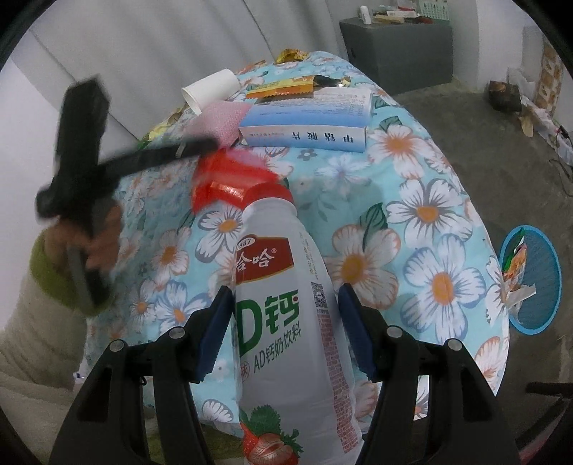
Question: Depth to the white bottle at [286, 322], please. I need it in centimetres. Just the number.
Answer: 9

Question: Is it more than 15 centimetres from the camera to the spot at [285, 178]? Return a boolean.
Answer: true

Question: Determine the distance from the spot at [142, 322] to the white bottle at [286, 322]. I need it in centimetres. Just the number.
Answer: 20

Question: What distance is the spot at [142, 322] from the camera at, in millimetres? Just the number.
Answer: 196

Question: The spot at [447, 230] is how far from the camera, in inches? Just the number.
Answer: 5

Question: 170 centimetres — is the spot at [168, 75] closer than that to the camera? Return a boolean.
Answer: true

